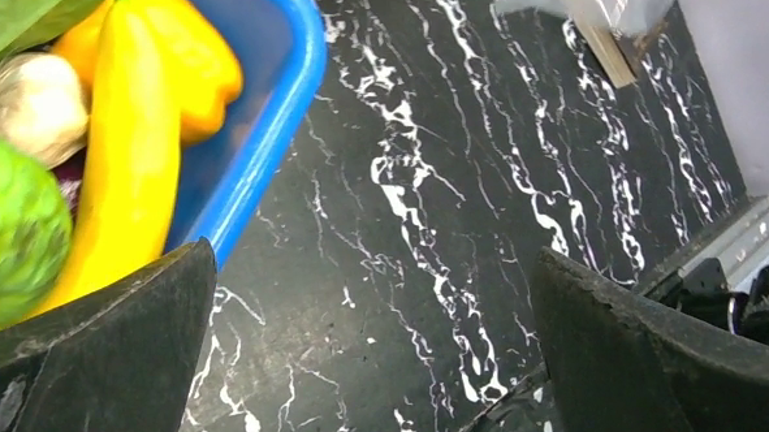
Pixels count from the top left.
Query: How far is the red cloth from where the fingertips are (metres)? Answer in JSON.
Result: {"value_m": null}
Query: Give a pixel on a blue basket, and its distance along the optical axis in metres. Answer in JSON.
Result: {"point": [283, 61], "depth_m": 0.266}
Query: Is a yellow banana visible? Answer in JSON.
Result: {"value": true}
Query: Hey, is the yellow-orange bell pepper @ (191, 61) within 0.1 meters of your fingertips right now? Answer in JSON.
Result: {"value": false}
